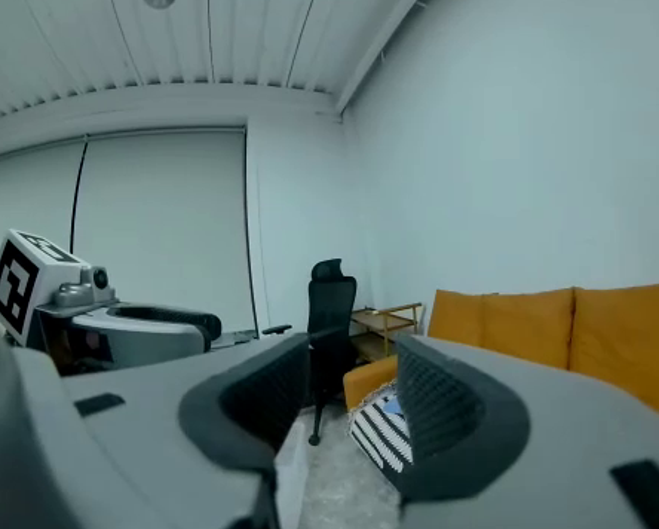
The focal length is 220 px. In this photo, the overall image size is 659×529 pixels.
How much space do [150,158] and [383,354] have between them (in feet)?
8.40

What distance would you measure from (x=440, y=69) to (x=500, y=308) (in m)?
1.35

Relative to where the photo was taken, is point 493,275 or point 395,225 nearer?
point 493,275

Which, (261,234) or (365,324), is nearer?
(365,324)

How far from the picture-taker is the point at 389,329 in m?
1.32

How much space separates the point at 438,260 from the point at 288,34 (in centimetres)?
201.9

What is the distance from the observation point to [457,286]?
1.13 m

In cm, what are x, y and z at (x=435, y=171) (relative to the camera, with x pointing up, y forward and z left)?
(53.8, 115.5, -62.6)

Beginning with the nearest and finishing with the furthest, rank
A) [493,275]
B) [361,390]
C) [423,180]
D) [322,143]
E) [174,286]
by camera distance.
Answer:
[493,275], [361,390], [423,180], [174,286], [322,143]

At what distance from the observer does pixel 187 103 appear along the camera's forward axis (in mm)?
1543

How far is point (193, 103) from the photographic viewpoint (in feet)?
5.12

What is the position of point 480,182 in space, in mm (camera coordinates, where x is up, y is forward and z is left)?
(383, 895, -731)

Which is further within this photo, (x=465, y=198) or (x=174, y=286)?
(x=174, y=286)

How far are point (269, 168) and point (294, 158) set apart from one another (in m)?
0.26

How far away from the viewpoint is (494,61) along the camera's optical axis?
61.9 cm

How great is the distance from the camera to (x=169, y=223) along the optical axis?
5.625ft

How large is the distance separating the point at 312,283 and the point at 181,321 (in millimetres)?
1693

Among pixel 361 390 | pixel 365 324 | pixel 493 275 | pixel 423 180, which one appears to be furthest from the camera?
pixel 365 324

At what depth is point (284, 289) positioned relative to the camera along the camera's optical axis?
1.84m

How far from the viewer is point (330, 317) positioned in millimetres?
1667

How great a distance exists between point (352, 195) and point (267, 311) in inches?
50.43

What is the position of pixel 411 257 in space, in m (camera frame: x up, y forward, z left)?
(0.037, 1.472, -0.562)

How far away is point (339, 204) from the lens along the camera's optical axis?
6.588ft
